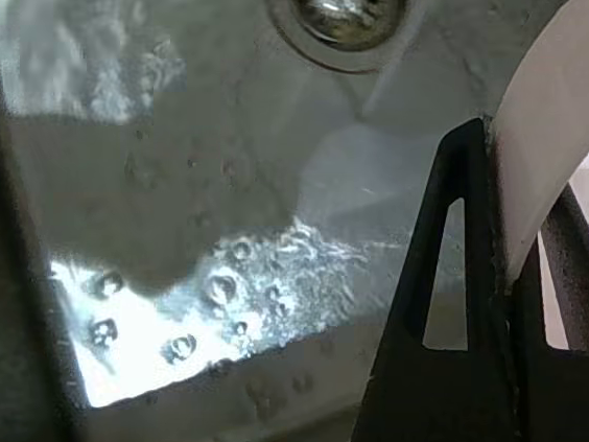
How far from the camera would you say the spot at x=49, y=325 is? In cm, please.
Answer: approx. 45.2 cm
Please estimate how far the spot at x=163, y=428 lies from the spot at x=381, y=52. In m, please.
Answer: approx. 0.286 m
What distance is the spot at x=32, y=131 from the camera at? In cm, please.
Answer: approx. 45.9 cm
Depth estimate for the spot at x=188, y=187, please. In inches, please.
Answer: approx. 18.2 in
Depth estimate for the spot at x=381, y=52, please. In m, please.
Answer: approx. 0.476 m
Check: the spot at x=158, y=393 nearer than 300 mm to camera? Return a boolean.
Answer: false
